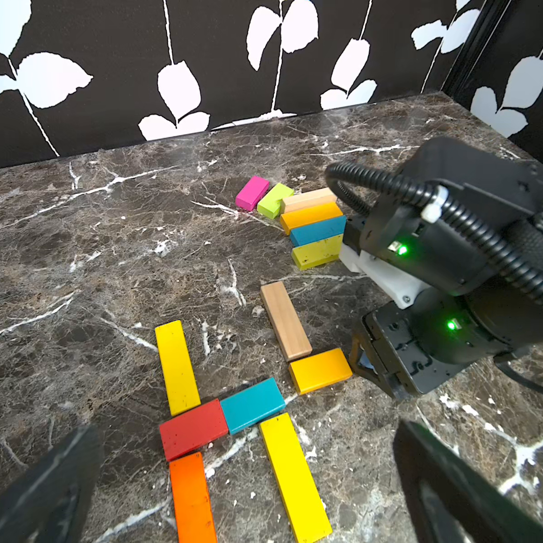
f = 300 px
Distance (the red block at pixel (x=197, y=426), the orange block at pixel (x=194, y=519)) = 6.4 centimeters
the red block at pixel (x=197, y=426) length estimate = 5.9 centimeters
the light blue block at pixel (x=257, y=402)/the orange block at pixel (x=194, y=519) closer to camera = the orange block
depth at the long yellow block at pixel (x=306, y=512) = 25.2 centimeters
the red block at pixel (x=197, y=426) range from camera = 28.4 centimeters
